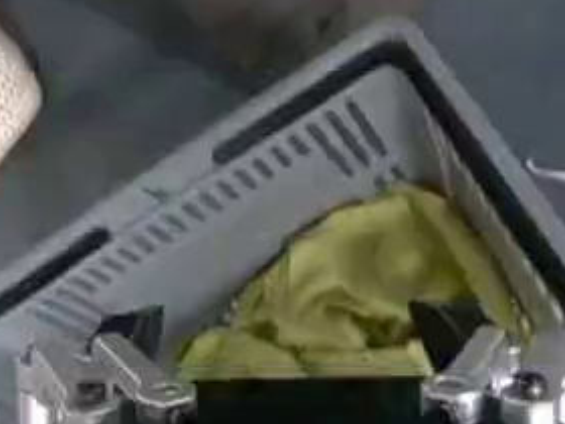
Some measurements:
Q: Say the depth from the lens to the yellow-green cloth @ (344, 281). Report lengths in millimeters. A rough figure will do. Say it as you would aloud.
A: Four hundred ninety-four millimetres
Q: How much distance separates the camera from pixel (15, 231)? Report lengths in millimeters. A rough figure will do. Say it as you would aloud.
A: Seven hundred four millimetres
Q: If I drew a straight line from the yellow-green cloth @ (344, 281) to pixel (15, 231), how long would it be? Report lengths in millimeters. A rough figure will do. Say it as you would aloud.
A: Three hundred ninety-two millimetres
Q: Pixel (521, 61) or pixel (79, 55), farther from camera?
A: Pixel (79, 55)
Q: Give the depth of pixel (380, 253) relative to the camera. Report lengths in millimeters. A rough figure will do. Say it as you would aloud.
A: Four hundred ninety-seven millimetres
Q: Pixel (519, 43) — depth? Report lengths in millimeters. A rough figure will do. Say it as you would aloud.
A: Five hundred seventy-six millimetres
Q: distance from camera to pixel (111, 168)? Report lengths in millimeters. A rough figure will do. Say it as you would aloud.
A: Six hundred seventy-three millimetres
